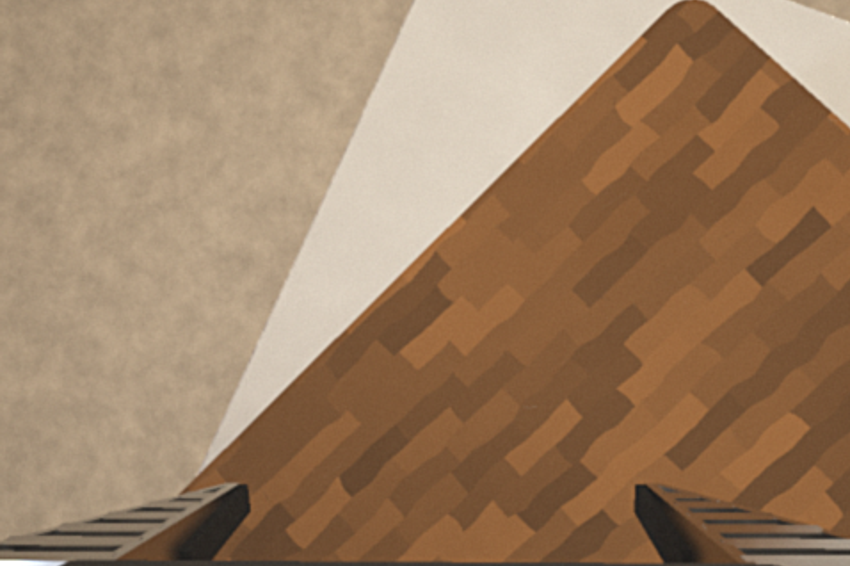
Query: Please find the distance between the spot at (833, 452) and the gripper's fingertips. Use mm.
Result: 176 mm
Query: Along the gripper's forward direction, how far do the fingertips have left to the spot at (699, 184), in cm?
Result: 10.0 cm
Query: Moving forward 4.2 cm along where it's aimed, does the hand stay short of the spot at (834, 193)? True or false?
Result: true
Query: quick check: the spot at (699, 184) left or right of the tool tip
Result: right
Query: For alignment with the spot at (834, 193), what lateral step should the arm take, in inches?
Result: right by 6.3 in
